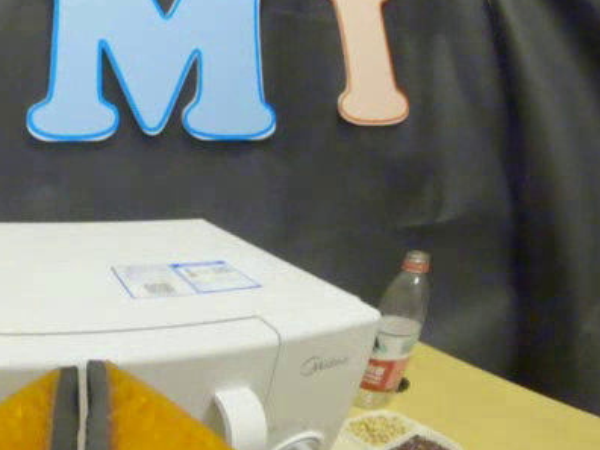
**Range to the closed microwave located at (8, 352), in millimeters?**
About 179 mm.

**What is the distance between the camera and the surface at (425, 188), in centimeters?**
I'd estimate 93.4 cm.

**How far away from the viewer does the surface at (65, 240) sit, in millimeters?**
The camera is 369 mm from the surface at (65, 240).

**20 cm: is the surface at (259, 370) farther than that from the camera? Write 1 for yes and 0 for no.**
1

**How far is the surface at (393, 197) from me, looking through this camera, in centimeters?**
I'd say 87.9 cm.

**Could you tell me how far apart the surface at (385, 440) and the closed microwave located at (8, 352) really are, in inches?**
Close to 19.2 in.

